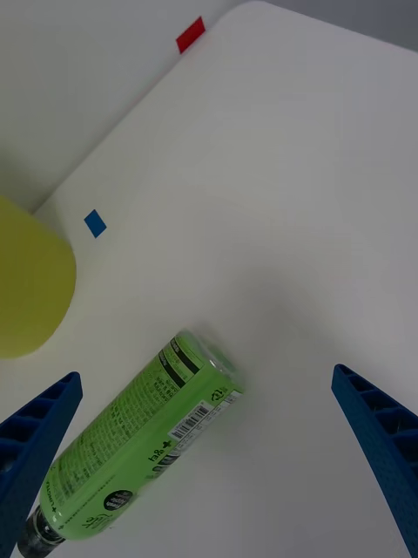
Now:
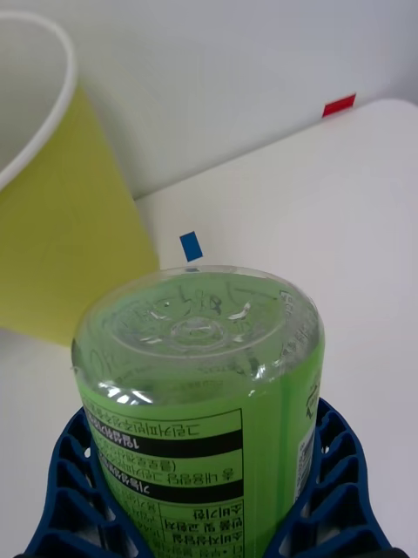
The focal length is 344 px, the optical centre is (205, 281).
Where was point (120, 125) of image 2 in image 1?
out of view
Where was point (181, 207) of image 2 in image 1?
[79, 192]
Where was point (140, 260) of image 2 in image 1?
[34, 249]
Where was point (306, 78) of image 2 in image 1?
[145, 22]
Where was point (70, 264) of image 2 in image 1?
out of view
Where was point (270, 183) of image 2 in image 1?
[149, 135]
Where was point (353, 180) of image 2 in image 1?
[220, 98]
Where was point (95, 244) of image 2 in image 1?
out of view
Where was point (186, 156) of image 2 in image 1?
[71, 144]
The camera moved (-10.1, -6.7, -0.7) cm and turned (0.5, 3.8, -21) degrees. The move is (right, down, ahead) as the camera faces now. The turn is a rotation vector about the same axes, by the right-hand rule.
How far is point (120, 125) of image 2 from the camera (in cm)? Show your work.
In image 1: out of view, so can't triangulate
Estimated depth: about 36.6 cm
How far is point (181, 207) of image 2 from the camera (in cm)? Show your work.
In image 1: (79, 192)
Lens distortion: small
With the camera's turn undone = (79, 192) rotated by (-0.5, -3.8, 21) degrees = (94, 149)
Shift in x = 94 - 181 = -87 px
Pixels from centre = 94 - 205 = -111 px
Depth = (focal length * move right - pixels from centre * move ahead) / shift = (344 * (-10.1) - (-111) * (-0.7)) / (-87) = (-3474.4 - 77.7) / (-87) = -3552.1 / (-87) = 40.8 cm
